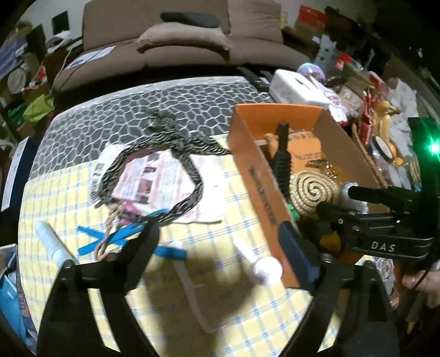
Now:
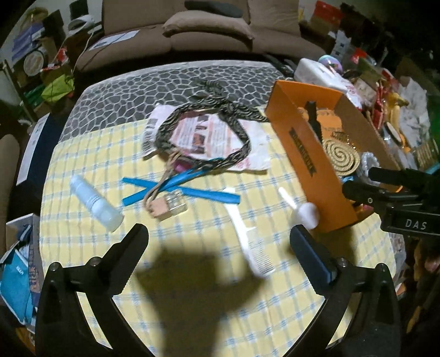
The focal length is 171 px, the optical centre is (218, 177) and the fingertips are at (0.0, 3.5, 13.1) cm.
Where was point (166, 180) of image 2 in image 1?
[112, 234]
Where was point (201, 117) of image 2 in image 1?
[151, 156]
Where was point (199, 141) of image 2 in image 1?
[145, 188]
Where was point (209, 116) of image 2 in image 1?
[160, 153]
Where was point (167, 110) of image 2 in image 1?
[116, 151]
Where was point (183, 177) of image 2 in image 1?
[128, 231]
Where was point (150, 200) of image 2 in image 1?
[100, 252]
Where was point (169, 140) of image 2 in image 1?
[112, 191]
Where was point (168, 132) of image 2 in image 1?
[112, 181]
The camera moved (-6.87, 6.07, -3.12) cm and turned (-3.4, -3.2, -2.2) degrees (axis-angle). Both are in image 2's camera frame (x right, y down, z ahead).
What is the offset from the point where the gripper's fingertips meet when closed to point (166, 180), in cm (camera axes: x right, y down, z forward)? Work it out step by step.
In image 1: (112, 234)
Lens distortion: too large to triangulate
Depth by eye ≈ 25.5 cm
Right of the camera ≈ -8.0 cm
Down from the camera ≈ 0.4 cm
Offset = (right, down, depth) - fingertips = (-8.0, 0.4, 25.5) - (0.0, 3.5, 13.1) = (-8.0, -3.1, 12.4) cm
Between the fingers? no
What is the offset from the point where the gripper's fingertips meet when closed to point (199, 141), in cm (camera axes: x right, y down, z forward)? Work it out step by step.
In image 1: (145, 188)
Lens distortion: too large to triangulate
Depth by eye ≈ 29.2 cm
Right of the camera ≈ -3.3 cm
Down from the camera ≈ -6.3 cm
Offset = (right, down, depth) - fingertips = (-3.3, -6.3, 29.2) - (0.0, 3.5, 13.1) = (-3.3, -9.8, 16.1) cm
Between the fingers? no
